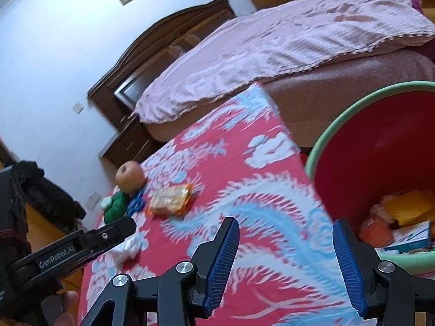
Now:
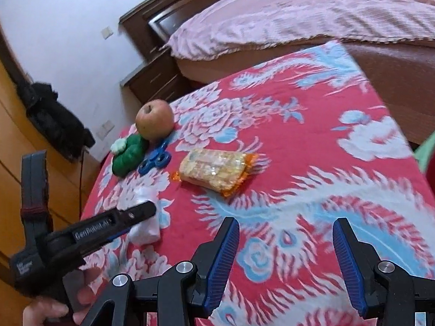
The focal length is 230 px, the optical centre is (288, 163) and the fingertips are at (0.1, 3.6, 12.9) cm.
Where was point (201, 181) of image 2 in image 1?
[163, 209]
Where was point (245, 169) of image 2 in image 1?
[189, 194]
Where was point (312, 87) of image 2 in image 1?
[234, 127]
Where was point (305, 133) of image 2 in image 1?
[226, 161]
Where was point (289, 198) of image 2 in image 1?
[215, 205]
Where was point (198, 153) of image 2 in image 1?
[160, 192]
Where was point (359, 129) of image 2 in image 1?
[259, 148]
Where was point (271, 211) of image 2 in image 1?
[205, 216]
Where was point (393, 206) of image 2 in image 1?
[276, 191]
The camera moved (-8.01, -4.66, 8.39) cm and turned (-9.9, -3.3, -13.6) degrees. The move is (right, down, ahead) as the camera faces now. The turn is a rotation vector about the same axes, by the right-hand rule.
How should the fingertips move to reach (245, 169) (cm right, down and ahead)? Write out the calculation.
Same point in image 1: (189, 194)
Lens distortion: too large to triangulate
Estimated depth ≈ 22.3 cm
Right of the camera = (x − centre x) × depth ÷ focal length = (245 − 288) × 22.3 ÷ 230 = -4.2 cm
Down from the camera = (y − centre y) × depth ÷ focal length = (169 − 163) × 22.3 ÷ 230 = 0.6 cm
Offset = (right, down, depth) − fingertips = (-4.2, 0.6, 22.3) − (0.1, 3.6, 12.9) = (-4.3, -3.0, 9.4) cm
Would the fingertips close on that exact spot? no
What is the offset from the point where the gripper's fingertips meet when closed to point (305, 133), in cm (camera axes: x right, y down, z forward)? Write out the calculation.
Same point in image 1: (226, 161)
Lens distortion: small
Without the rotation = (226, 161) rotated by (9.9, 3.3, 13.6) degrees = (246, 108)
Parallax in x = 246 − 305 = -59 px
Pixels from centre = 246 − 288 = -42 px
Depth = (focal length × move right − pixels from centre × move ahead) ÷ parallax = (230 × (-8.01) − (-42) × 8.39) ÷ (-59) = (-1842.3 − (-352.38)) ÷ (-59) = -1489.92 ÷ (-59) = 25.3 cm
Right of the camera ≈ 2.0 cm
Down from the camera ≈ -3.4 cm
Offset = (right, down, depth) − fingertips = (2.0, -3.4, 25.3) − (0.1, 3.6, 12.9) = (1.9, -7.0, 12.4) cm
Would the fingertips close on that exact spot? no
